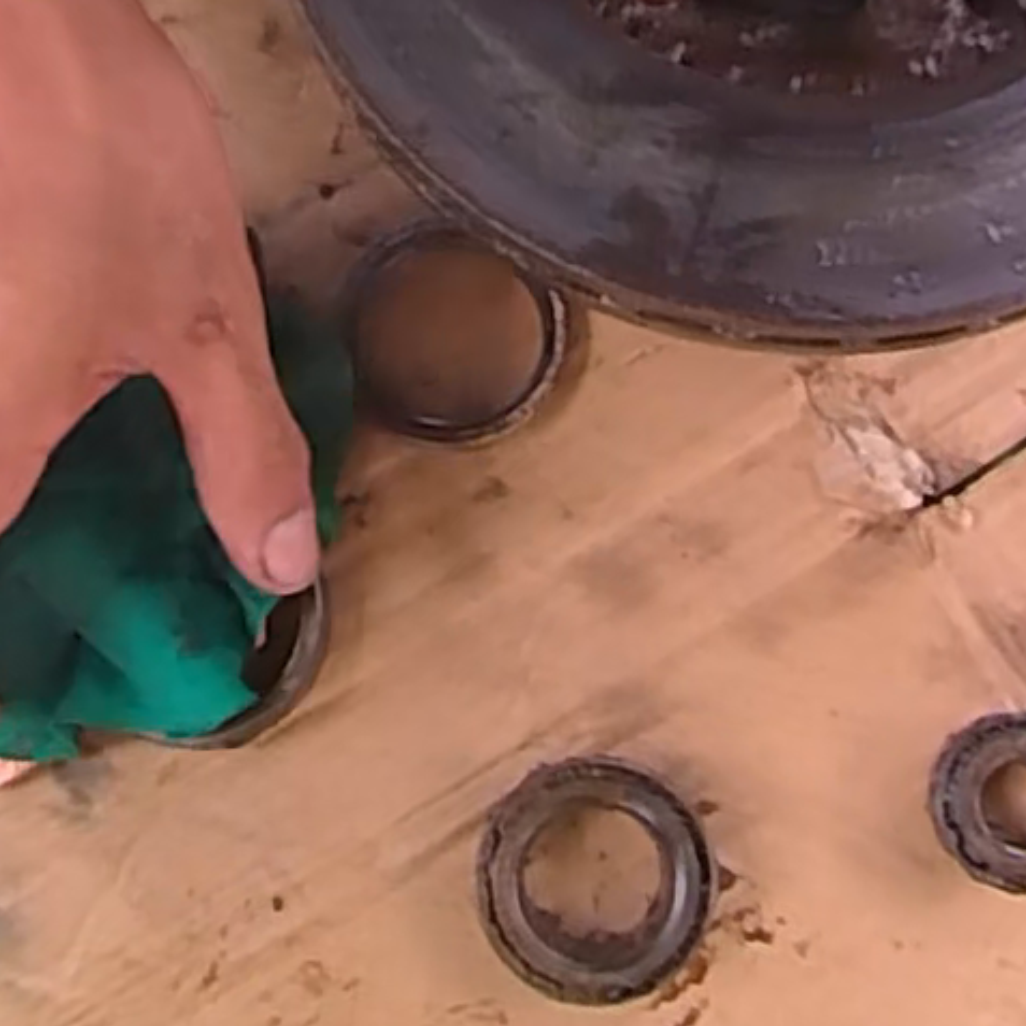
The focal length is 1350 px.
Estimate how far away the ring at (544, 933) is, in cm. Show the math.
Edges: (594, 756), (594, 1006)
Actual size ~ 6.1 cm
Size in the image = 1006 - 756 = 250 px
Depth = focal length * actual size / size in the image = 1350 * 6.1 / 250 = 32.9 cm
